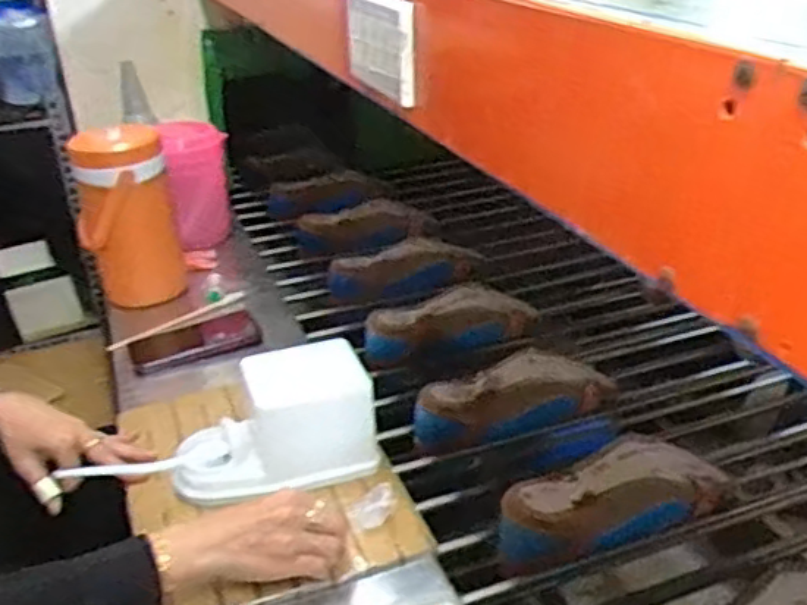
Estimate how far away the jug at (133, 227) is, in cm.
107.7
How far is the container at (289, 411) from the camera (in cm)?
79.1
